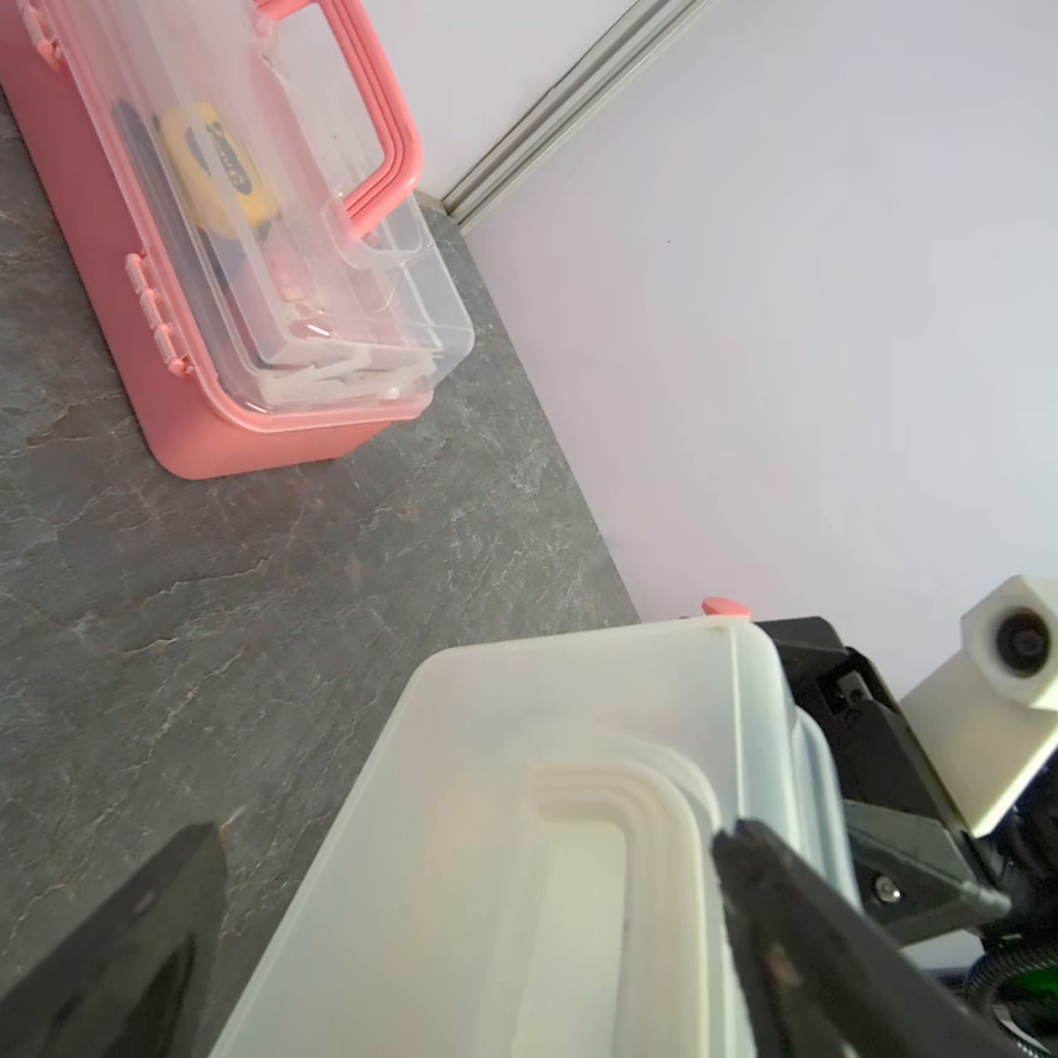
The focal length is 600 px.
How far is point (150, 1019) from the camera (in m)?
0.078
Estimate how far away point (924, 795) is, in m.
0.186
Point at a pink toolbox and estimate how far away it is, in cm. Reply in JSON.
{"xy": [215, 122], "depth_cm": 26.1}
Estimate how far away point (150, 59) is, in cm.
26.3
